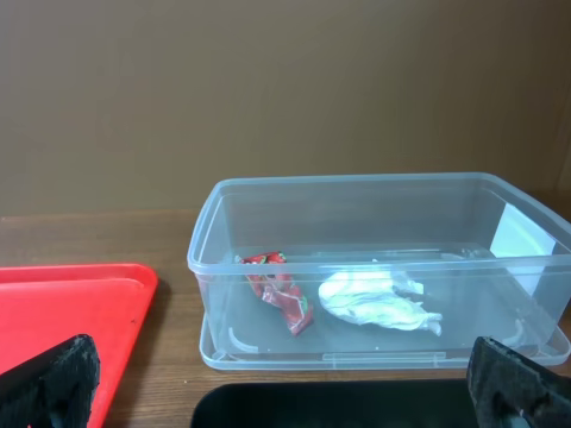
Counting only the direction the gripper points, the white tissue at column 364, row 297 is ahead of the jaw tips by 17.9 cm.
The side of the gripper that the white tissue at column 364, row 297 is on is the right.
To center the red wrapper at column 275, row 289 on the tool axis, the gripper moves 0.7 cm left and 10.5 cm down.
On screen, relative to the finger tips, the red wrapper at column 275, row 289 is higher.
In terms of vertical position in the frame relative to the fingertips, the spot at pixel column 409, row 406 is further down.
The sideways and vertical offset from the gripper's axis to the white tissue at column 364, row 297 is 6.3 cm right and 11.7 cm down.
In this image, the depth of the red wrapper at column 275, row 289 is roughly 29.5 cm.
